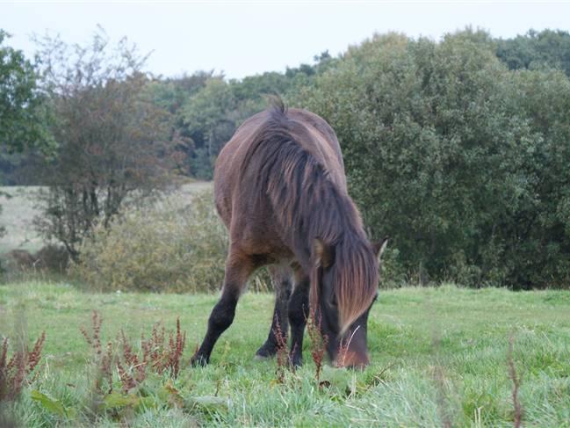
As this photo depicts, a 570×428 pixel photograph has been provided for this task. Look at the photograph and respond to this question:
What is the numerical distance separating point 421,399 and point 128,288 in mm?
36463

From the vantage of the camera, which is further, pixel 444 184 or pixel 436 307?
pixel 444 184

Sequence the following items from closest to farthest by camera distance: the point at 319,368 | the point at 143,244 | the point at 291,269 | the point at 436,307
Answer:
the point at 319,368 → the point at 291,269 → the point at 436,307 → the point at 143,244

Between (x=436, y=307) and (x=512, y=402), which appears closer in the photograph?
(x=512, y=402)

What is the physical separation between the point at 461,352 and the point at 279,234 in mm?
1895

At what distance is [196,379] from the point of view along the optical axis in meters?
9.12

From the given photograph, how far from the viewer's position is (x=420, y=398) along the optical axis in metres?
6.17

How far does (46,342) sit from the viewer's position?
16.5 meters

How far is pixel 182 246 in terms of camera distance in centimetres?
4330

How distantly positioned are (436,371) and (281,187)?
20.6 ft

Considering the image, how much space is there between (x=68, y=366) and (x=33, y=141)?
44.0 meters

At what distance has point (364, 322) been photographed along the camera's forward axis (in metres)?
10.7

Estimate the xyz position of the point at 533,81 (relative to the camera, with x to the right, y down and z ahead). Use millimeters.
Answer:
(9347, -4987, 53770)

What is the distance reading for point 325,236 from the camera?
36.6ft

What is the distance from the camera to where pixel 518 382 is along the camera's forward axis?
17.5 feet

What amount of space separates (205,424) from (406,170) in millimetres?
42202

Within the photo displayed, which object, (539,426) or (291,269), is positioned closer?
(539,426)

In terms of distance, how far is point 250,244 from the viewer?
42.5 ft

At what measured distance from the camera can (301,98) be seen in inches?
2123

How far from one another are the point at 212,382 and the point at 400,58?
45.1 meters

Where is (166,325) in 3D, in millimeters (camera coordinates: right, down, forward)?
(-1605, 1510, 19383)

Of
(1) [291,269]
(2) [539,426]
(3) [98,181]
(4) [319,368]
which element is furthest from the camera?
(3) [98,181]

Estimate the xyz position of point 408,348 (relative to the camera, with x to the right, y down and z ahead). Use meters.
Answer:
(1.30, 1.42, 15.06)
